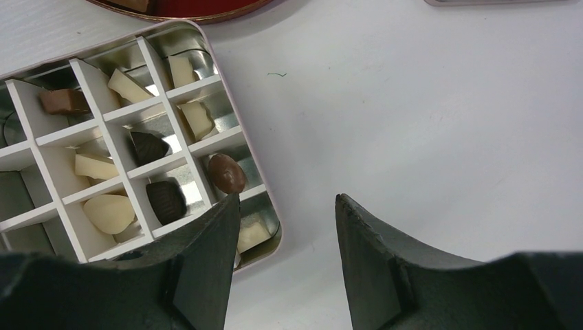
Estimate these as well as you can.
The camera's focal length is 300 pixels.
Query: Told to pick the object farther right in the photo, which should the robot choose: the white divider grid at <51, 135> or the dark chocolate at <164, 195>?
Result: the dark chocolate
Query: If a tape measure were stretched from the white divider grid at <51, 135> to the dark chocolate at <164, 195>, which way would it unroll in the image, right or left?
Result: right
